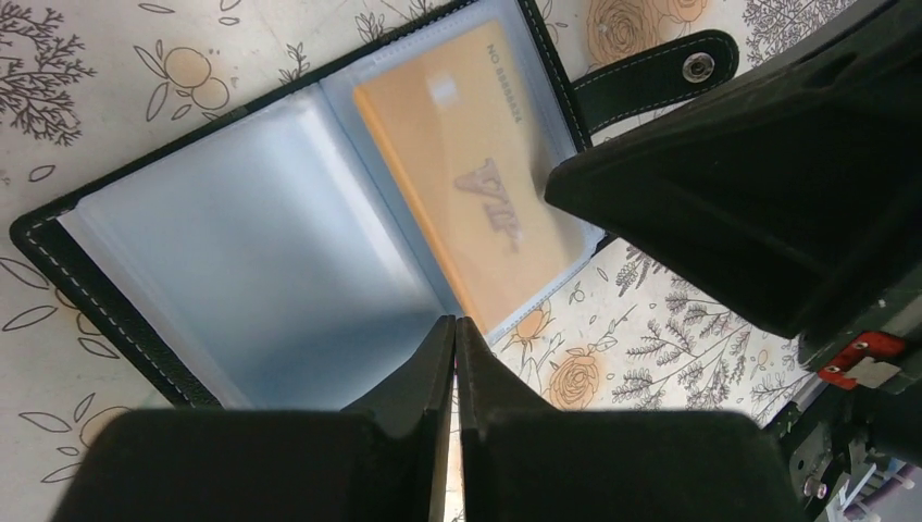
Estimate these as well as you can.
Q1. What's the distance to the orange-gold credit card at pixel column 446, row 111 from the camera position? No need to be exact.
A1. 14 cm

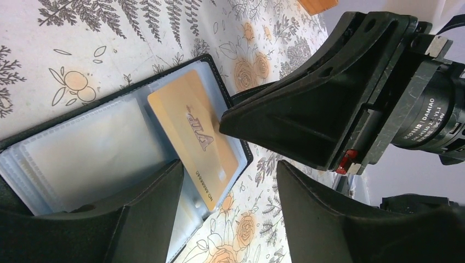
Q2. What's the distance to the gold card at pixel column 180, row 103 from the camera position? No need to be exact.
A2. 15 cm

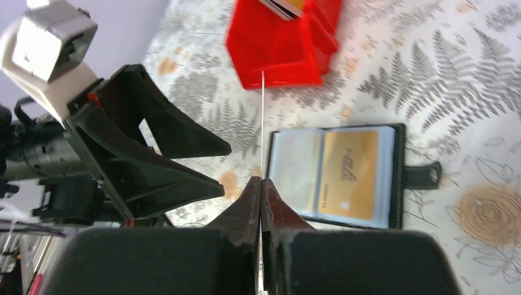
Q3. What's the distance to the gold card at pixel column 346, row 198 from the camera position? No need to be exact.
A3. 26 cm

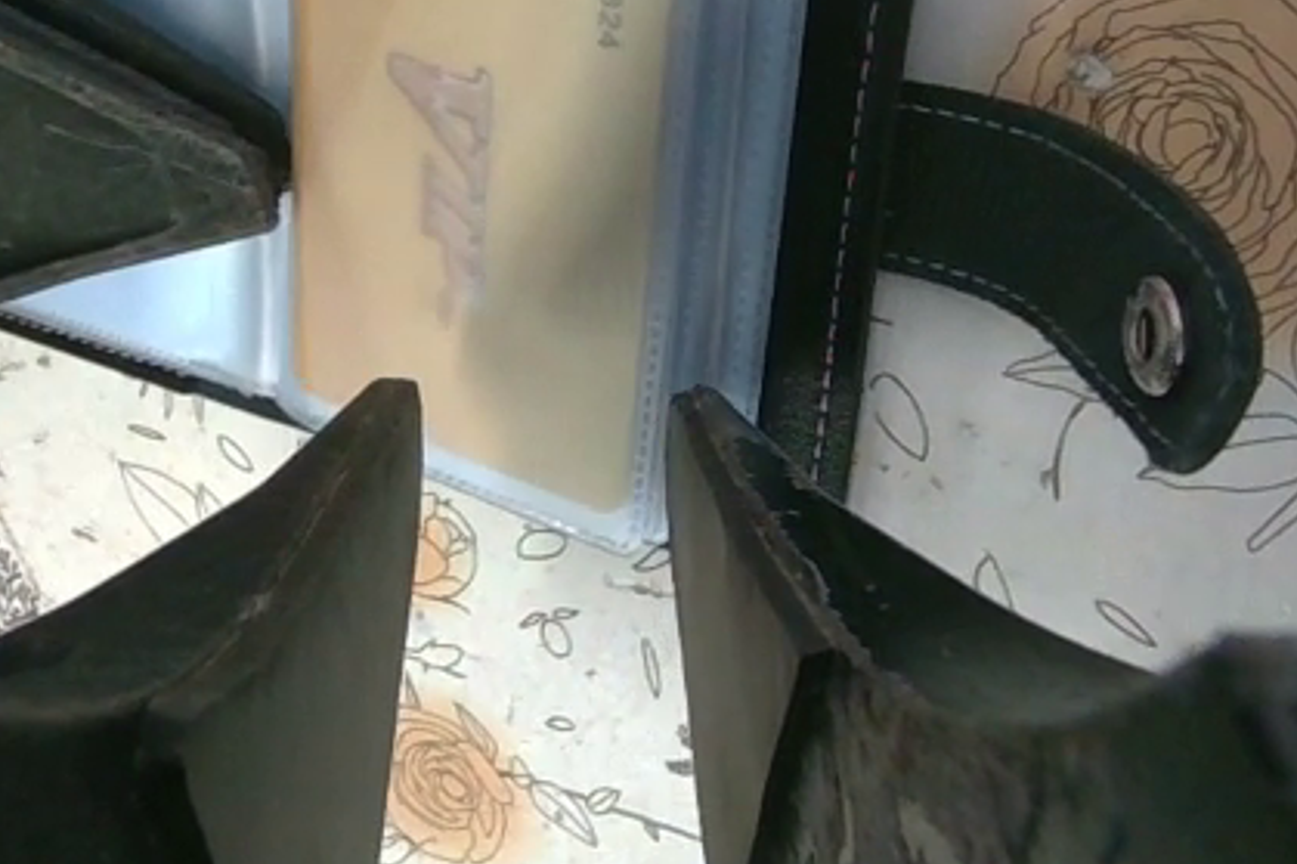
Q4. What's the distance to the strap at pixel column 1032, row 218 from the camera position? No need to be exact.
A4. 14 cm

